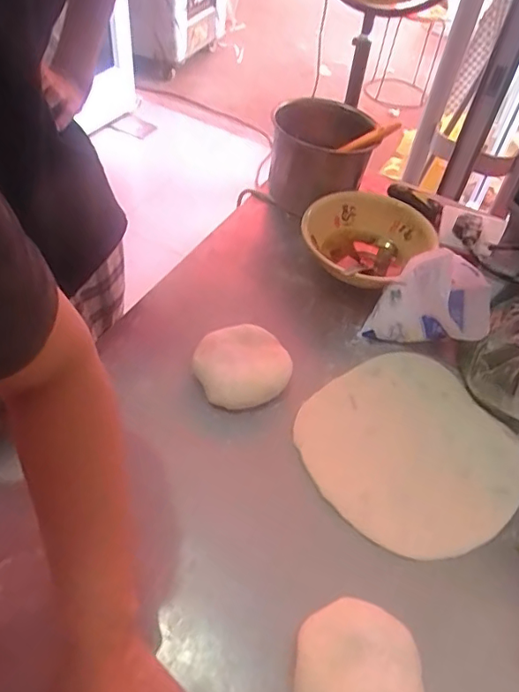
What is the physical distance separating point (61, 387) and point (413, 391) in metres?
0.387

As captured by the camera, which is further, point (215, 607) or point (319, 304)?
point (319, 304)

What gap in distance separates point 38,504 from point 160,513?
0.128m

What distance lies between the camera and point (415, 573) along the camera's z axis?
48.2 centimetres

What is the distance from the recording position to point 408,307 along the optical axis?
24.77 inches

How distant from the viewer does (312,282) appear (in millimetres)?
711

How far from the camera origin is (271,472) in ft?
1.949

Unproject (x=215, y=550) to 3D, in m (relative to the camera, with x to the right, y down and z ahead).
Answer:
(-0.039, 0.182, 0.483)

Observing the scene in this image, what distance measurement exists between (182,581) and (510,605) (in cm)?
28.5

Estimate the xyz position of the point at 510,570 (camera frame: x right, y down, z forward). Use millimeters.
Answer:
(229, 204, 493)

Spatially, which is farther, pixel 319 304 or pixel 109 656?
pixel 319 304

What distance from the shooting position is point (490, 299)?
0.625m

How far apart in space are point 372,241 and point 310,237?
128mm

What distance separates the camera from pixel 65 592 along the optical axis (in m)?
0.363

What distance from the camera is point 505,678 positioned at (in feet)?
1.422

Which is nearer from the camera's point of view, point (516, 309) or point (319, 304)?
point (516, 309)

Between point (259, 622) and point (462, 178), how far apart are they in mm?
905

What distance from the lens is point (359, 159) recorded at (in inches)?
30.43

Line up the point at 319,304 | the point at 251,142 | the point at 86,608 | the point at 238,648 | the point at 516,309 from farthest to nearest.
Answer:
the point at 251,142, the point at 319,304, the point at 516,309, the point at 238,648, the point at 86,608

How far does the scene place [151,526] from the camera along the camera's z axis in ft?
1.574

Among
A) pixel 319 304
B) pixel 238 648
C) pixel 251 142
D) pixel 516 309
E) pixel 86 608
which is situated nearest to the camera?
pixel 86 608

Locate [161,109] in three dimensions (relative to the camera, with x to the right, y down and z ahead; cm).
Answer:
(-46.0, -111.4, 255.7)

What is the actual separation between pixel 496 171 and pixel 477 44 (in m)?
1.142
